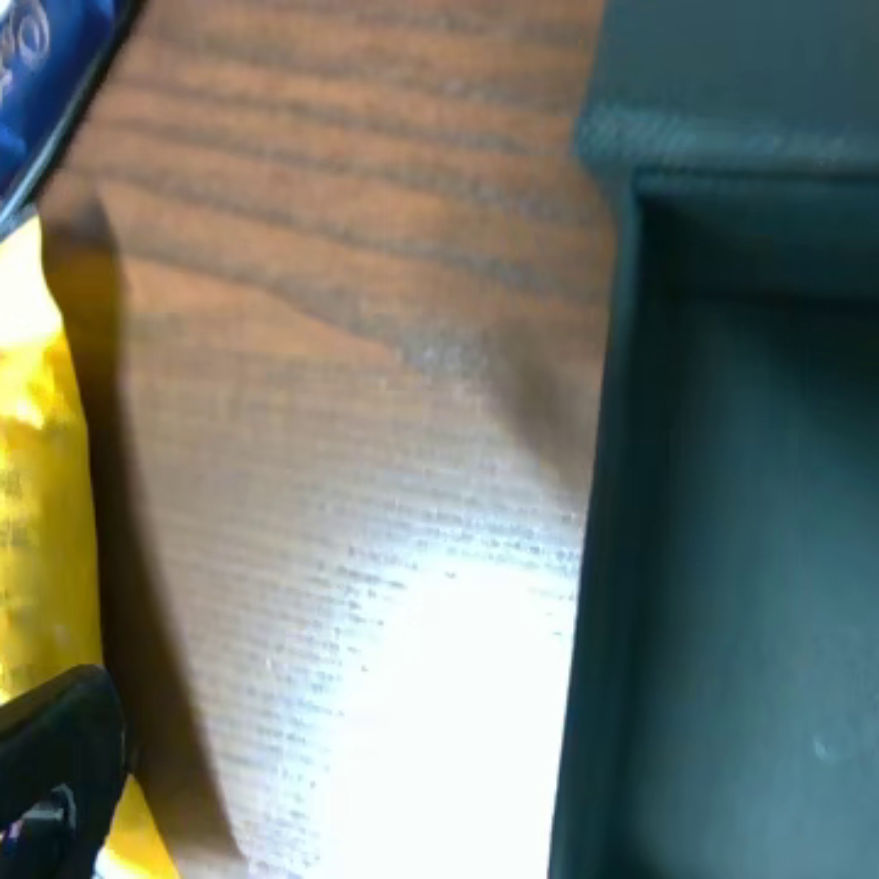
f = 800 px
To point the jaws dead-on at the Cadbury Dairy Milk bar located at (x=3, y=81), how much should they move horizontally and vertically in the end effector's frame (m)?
The alignment correction needed for the Cadbury Dairy Milk bar located at (x=3, y=81) in gripper coordinates is 0.107 meters left and 0.070 meters up.
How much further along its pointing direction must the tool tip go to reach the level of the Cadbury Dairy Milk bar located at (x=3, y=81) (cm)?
The Cadbury Dairy Milk bar located at (x=3, y=81) is 11.5 centimeters ahead.
